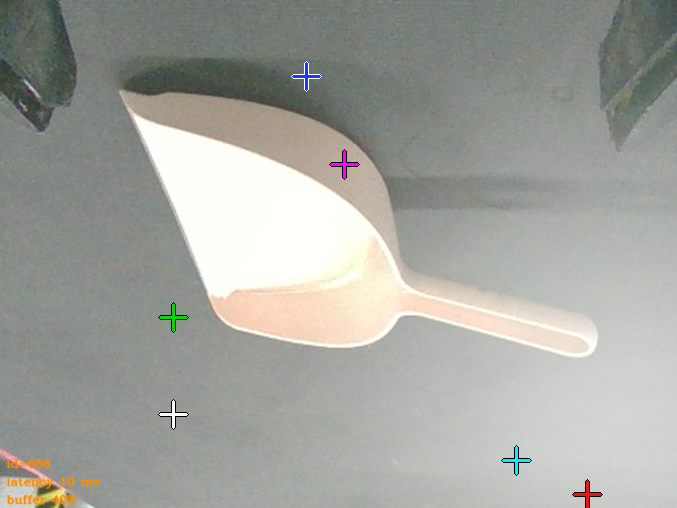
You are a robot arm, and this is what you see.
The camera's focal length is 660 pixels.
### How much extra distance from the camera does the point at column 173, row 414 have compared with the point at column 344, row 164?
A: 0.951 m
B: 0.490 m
B

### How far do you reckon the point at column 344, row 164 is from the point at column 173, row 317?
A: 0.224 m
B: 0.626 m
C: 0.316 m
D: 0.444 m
C

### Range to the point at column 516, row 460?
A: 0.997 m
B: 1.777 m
A

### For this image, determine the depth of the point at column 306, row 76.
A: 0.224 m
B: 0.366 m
B

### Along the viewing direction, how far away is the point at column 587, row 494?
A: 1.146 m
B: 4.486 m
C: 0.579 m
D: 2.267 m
A

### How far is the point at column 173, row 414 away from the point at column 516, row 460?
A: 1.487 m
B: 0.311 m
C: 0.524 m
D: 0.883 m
C

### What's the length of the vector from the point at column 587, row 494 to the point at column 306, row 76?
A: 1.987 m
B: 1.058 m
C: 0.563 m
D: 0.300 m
B

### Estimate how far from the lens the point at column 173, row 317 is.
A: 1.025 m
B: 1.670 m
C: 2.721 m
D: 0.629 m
D

